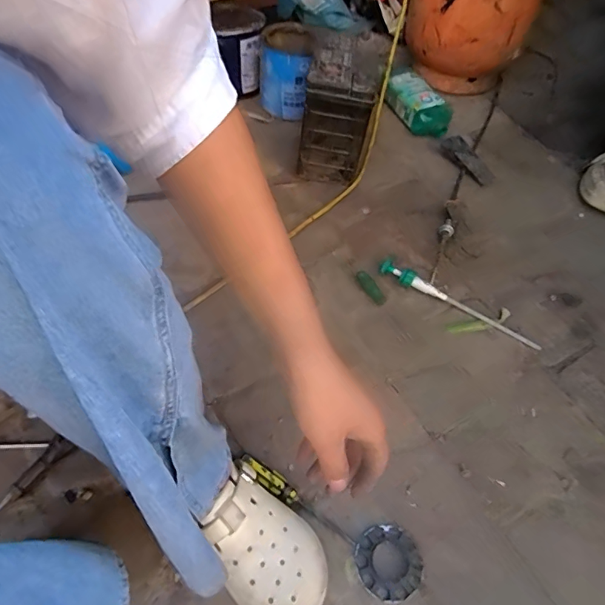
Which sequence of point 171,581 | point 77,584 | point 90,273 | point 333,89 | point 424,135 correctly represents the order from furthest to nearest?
point 424,135
point 333,89
point 171,581
point 77,584
point 90,273

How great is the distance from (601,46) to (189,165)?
1389mm

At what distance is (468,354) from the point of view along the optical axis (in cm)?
72.3

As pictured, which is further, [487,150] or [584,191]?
[487,150]

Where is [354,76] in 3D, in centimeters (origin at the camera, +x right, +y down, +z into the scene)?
(9.3, -40.4, 80.4)

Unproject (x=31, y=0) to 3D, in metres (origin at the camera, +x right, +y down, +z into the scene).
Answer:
(-0.128, -0.142, 0.212)

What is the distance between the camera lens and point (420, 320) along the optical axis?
765 mm

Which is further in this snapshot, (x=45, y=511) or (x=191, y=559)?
(x=45, y=511)

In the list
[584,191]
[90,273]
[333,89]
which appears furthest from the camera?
[584,191]

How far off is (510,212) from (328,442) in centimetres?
79.4

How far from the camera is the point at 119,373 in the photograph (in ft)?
0.893

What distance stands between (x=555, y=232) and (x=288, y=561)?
788mm

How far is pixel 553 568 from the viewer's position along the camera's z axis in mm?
530

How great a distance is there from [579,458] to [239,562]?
0.473 m

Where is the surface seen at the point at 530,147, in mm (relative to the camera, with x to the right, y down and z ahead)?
(554, -377, 1093)

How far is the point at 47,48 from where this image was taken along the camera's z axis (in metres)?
0.236

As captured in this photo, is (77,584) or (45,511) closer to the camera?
(77,584)

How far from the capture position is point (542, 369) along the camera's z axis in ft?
2.291

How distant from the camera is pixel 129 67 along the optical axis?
0.829 feet

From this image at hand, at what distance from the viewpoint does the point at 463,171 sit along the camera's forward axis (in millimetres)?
1002

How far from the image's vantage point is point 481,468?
0.599 m

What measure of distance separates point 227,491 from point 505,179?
0.892 m

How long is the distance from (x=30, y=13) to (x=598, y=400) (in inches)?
30.87
